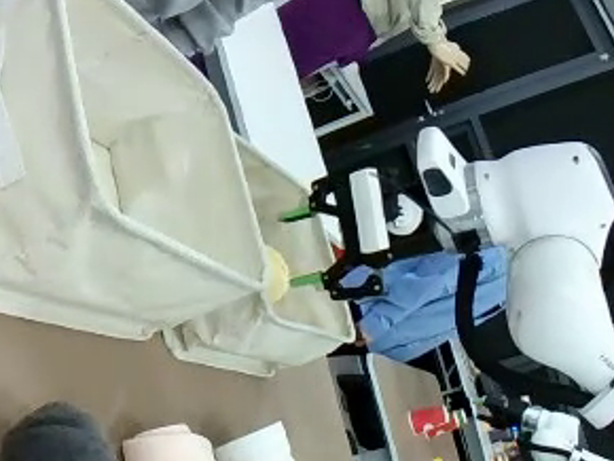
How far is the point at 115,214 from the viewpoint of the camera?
0.45 meters

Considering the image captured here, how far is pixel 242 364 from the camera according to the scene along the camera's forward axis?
34.63 inches

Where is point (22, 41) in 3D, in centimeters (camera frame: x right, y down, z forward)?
(-18.9, -13.3, 48.7)

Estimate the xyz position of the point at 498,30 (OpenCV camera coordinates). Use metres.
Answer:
(1.088, -1.147, 4.188)

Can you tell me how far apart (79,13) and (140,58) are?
96 millimetres

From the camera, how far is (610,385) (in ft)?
2.40

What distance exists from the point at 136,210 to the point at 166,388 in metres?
0.18

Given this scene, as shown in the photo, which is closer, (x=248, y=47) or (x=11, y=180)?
(x=11, y=180)

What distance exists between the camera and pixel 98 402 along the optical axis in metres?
0.59

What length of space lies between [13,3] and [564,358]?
1.912ft

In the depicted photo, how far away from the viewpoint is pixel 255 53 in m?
1.66

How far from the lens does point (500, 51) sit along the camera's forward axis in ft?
13.66

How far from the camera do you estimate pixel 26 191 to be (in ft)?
1.50

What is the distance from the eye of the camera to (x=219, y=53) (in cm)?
144.0

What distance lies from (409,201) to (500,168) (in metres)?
0.10

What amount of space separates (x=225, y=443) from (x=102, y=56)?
415mm

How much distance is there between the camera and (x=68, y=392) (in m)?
0.56

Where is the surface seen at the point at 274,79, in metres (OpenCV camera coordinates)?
(-0.072, -0.349, 1.744)

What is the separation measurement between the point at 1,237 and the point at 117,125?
11.34 inches
